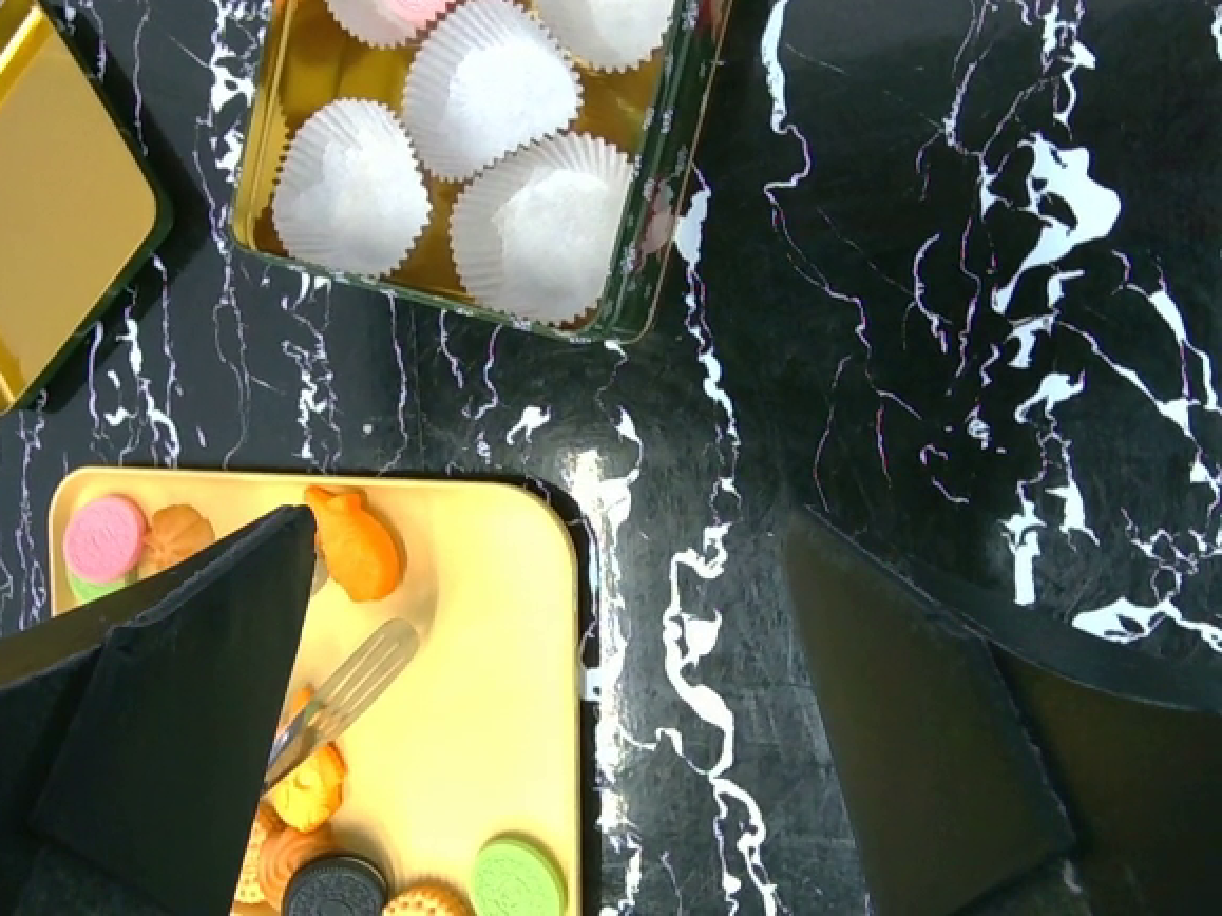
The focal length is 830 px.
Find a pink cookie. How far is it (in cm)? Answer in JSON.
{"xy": [104, 537], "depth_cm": 42.6}
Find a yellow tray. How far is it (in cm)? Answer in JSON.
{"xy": [465, 756], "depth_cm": 36.2}
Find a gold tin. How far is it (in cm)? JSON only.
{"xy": [24, 210], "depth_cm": 46.4}
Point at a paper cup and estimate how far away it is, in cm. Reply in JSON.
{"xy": [492, 83], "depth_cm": 31.1}
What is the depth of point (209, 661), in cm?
10.6
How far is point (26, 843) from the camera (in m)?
0.070
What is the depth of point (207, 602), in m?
0.105
